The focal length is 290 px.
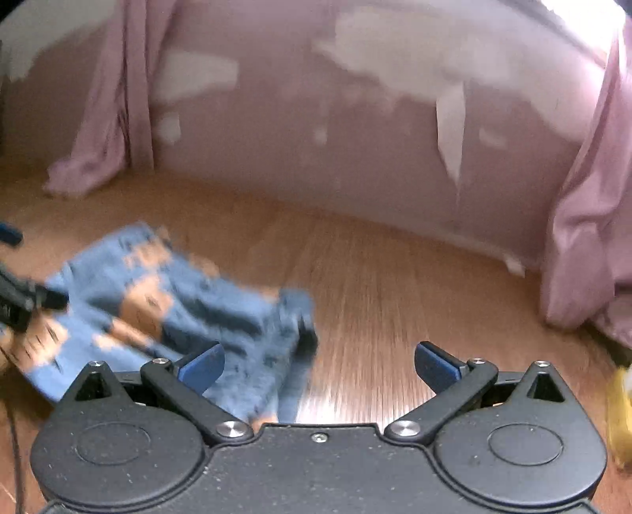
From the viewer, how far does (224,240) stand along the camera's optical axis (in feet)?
1.20

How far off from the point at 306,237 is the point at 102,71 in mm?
576

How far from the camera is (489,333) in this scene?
30.8cm

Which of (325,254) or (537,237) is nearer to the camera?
(325,254)

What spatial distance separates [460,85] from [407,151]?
0.18 metres

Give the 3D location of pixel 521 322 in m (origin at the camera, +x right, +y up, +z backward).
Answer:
(0.284, -0.070, -0.341)

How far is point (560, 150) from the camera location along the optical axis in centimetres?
42.6

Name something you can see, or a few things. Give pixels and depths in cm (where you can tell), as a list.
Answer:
- pants (177, 308): 18.7 cm
- pink curtain (584, 237)

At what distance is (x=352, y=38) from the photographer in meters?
0.42

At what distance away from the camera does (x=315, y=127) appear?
516 millimetres

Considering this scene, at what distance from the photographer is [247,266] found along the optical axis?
0.33 meters

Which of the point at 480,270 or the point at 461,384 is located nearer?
the point at 461,384

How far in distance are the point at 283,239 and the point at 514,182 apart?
0.48m

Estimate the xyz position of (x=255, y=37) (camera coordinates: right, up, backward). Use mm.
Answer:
(-126, 464, -439)

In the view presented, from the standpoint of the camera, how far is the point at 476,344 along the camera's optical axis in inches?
11.24

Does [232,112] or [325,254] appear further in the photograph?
[232,112]

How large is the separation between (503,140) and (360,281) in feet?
1.40

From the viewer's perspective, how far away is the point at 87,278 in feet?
0.61
